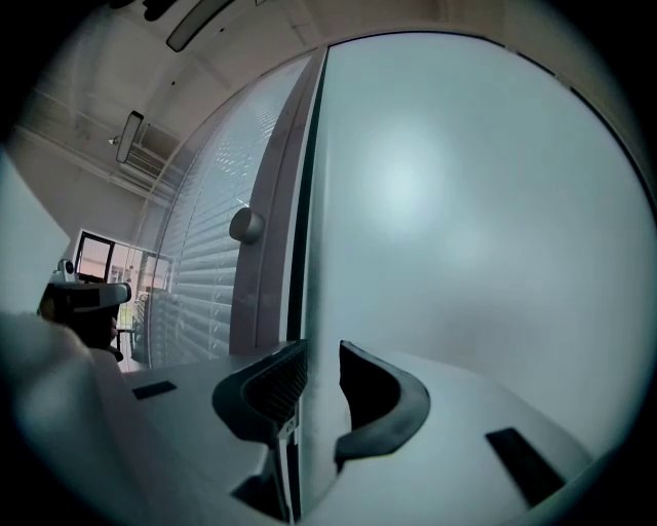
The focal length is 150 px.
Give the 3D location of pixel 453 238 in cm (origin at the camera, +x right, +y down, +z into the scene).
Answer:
(12.5, -2.5, 12.9)

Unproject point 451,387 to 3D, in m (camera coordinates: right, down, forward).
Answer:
(0.117, 0.118, 0.099)

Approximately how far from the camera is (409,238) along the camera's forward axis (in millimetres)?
138

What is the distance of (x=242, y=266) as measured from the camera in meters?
0.133

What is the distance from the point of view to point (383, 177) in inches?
6.01

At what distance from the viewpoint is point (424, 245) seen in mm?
134

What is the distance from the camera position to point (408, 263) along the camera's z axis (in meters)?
0.135

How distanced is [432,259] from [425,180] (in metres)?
0.089

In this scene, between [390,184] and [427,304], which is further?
[390,184]

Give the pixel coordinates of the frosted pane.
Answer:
(463, 204)

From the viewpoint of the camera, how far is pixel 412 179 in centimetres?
14.6

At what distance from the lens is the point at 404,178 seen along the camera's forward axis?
14.8 cm

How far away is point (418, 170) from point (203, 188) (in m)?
0.406

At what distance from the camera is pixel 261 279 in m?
0.131

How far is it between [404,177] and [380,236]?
7.8 cm

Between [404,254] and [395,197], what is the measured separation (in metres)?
0.061

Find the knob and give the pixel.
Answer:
(243,224)
